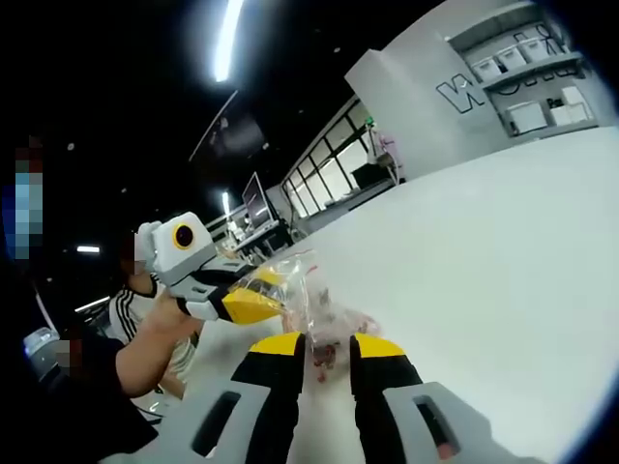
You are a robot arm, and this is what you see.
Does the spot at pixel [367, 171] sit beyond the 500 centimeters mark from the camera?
no
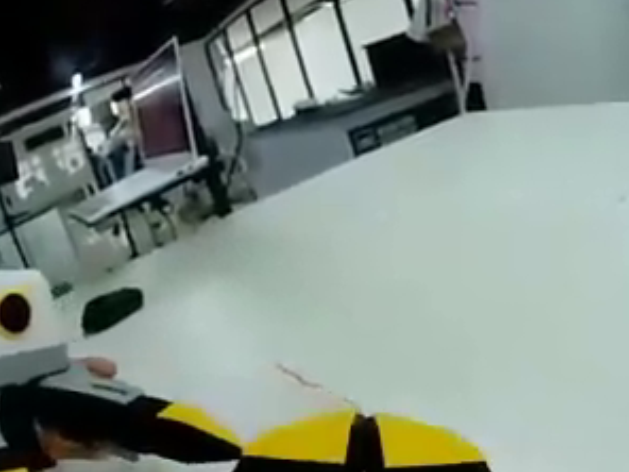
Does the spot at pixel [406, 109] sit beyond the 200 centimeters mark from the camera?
yes
